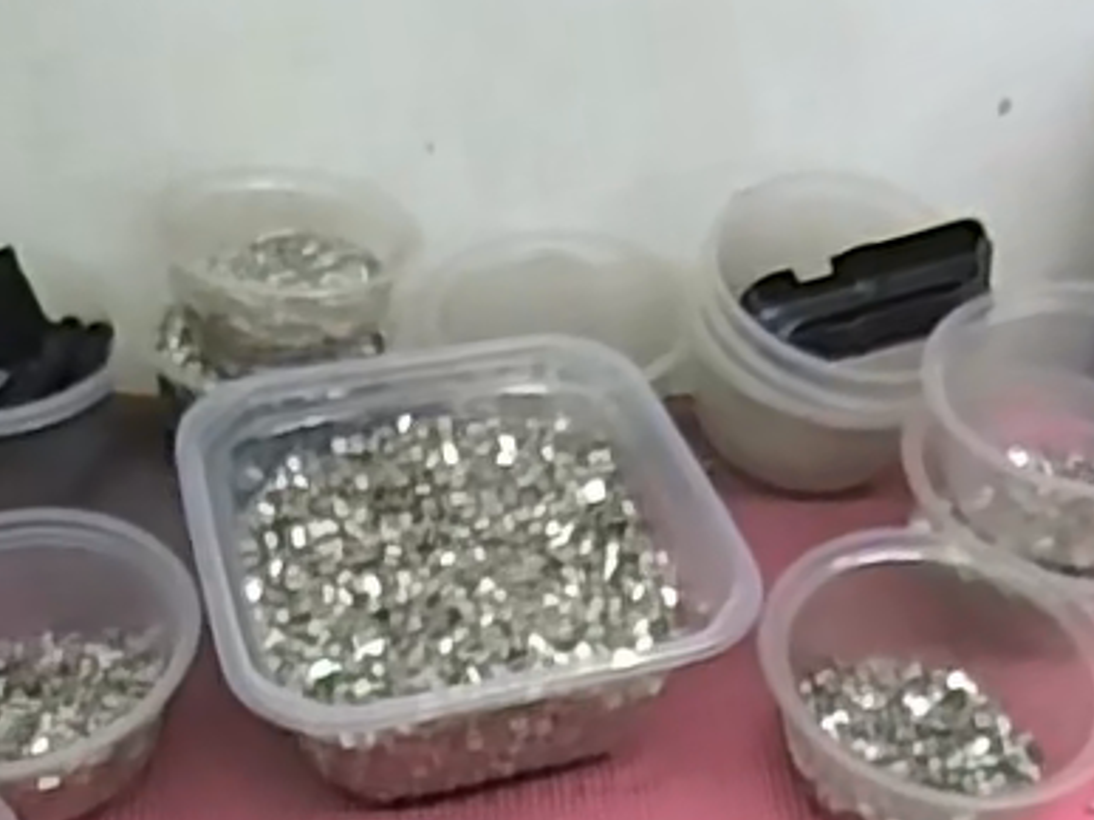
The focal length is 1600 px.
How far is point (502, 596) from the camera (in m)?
0.543
